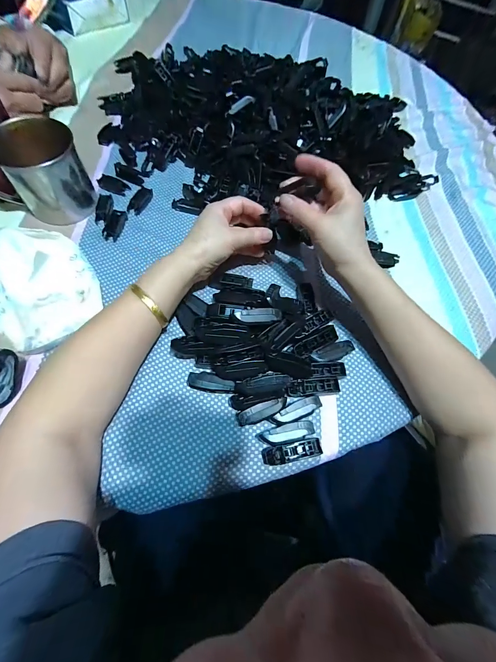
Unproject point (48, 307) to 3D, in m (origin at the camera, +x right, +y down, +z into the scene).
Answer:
(-0.213, -0.025, 0.301)

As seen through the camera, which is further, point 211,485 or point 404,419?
point 404,419

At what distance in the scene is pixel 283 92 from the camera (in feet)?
1.42

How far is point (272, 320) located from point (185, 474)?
0.18 metres

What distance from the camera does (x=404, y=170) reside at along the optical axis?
0.47m

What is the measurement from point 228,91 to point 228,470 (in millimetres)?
576

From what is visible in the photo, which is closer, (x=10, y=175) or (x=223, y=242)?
(x=223, y=242)

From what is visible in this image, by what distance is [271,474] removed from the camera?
0.921 feet

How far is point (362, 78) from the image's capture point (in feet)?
2.06

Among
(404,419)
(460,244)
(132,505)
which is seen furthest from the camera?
(460,244)

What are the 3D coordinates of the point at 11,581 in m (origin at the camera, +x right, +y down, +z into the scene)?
(-0.130, 0.137, 0.155)

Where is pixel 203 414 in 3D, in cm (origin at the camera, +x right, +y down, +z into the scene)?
(-4.7, 8.8, 29.7)

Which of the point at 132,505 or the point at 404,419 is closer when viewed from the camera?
the point at 132,505

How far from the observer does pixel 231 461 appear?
0.28 m

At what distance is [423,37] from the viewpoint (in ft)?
5.69

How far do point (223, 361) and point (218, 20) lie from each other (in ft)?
3.00

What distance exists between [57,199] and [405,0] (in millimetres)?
2530

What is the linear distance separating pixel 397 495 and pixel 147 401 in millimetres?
310

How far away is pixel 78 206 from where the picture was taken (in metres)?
0.39

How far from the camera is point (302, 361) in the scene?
30.0cm

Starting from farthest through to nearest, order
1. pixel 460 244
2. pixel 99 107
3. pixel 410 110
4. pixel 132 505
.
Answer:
pixel 410 110 > pixel 99 107 > pixel 460 244 > pixel 132 505

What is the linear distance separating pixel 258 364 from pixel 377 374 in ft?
0.48

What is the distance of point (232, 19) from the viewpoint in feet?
2.37
